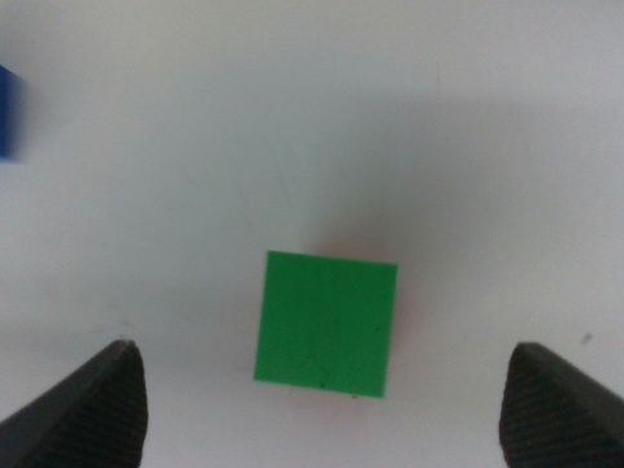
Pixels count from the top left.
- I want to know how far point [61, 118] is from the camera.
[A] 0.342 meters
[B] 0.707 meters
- A
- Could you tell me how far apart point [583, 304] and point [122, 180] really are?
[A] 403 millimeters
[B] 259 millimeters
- B
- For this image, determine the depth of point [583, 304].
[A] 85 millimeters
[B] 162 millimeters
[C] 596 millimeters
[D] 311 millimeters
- D
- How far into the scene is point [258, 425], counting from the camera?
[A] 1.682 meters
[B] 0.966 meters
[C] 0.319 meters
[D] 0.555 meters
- C
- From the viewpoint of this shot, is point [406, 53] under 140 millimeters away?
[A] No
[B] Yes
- A
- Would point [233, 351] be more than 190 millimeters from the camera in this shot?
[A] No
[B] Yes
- B
